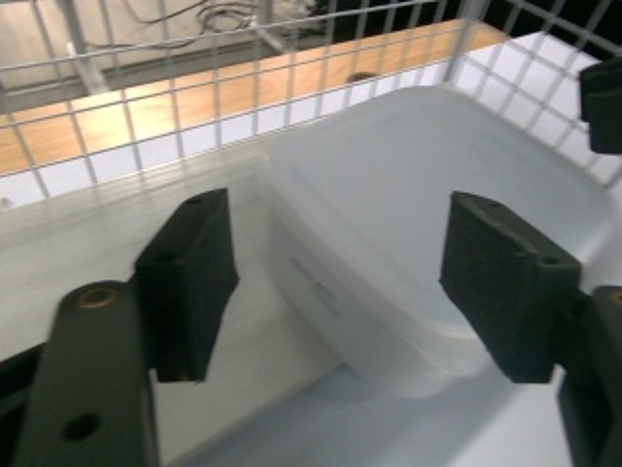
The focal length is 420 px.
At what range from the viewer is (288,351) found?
0.180 metres

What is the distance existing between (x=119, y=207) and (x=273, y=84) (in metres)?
0.217

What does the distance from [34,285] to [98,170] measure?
0.084 m

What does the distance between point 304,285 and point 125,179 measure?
0.430 ft

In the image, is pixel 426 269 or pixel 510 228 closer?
pixel 510 228

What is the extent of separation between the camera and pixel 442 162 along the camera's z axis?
0.587ft

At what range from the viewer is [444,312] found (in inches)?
4.92

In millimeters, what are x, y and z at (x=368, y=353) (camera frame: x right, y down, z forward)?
(21, 45, 158)

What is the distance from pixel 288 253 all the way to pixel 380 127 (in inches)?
2.78

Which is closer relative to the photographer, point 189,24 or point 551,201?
point 551,201

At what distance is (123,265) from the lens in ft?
0.651

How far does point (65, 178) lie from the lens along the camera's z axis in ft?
0.781

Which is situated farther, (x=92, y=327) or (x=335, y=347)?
(x=335, y=347)

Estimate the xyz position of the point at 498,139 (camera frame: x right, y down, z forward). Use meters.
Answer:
(0.088, -0.044, 0.197)

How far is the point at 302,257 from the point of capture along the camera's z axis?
0.525 feet

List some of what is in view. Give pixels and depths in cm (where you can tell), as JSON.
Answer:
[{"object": "basket mesh", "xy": [140, 117]}, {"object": "box", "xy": [424, 222], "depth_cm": 15.3}]

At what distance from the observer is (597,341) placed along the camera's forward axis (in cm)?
6.4

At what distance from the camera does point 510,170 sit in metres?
0.183
